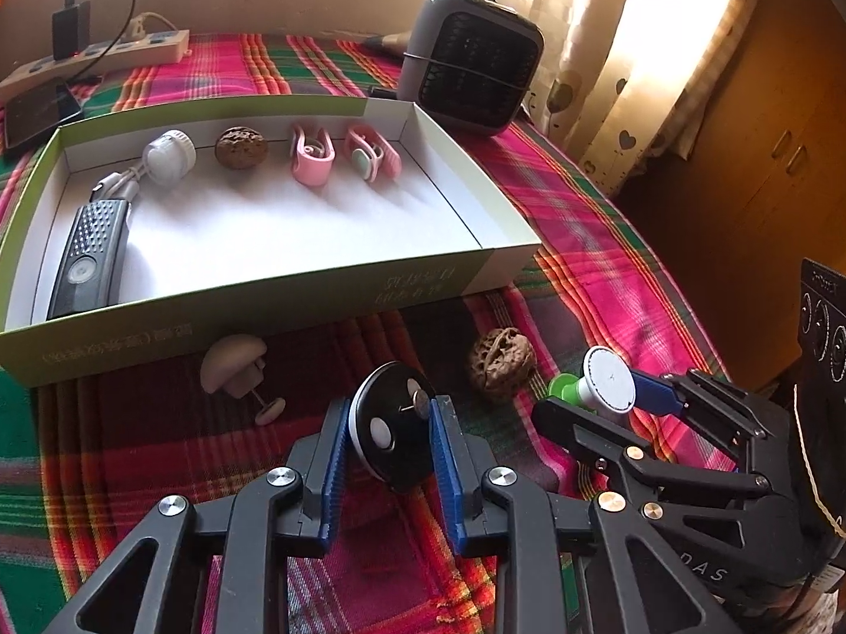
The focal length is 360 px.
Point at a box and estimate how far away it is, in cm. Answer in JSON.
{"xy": [227, 251], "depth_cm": 15.2}
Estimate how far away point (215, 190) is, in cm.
17.1
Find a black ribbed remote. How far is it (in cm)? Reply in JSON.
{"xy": [89, 273], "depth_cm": 9.8}
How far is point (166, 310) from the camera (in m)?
0.095
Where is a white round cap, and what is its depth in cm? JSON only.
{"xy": [607, 384], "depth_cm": 13.4}
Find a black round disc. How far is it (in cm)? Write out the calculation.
Pixel: (404, 464)
Opposite edges: (389, 486), (392, 361)
Size in pixels = sqrt((392 - 389)^2 + (486 - 361)^2) = 125 px
Real size: about 4.1 cm
Distance from the camera = focal length * real size / size in pixels = 360 * 4.1 / 125 = 11.8 cm
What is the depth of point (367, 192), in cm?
20.6
